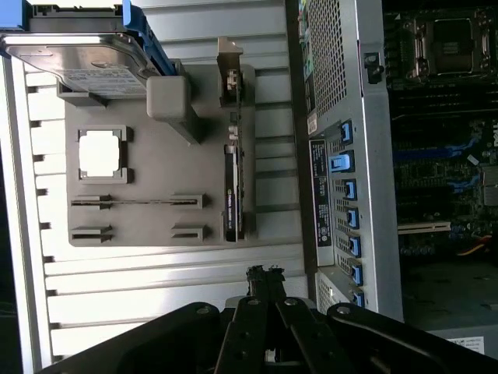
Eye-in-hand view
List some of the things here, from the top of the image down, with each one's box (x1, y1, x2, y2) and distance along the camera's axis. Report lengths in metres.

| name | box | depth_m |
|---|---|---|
| black computer motherboard | [384, 7, 498, 258] | 0.337 |
| silver hard drive | [1, 34, 160, 99] | 0.246 |

